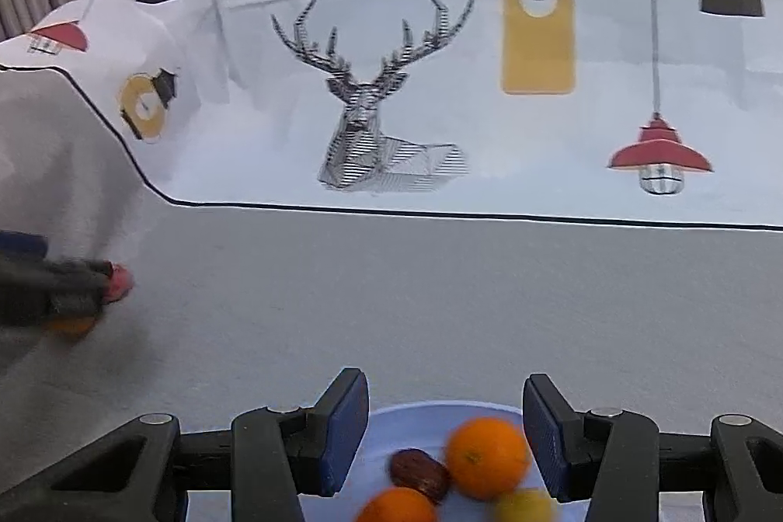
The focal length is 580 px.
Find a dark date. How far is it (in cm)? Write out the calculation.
Location: (421, 476)
Endpoints: (389, 459), (452, 487)
Size in the image = √((452 − 389)² + (487 − 459)²) = 69 px
Actual size ≈ 3.1 cm
Depth = focal length × actual size / size in the image = 580 × 3.1 / 69 = 26.1 cm
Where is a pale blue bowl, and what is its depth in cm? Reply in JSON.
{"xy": [409, 416], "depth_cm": 27.0}
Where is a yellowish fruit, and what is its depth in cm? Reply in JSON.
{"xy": [526, 513], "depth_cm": 23.3}
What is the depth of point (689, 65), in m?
0.434
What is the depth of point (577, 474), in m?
0.090
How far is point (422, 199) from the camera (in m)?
0.442
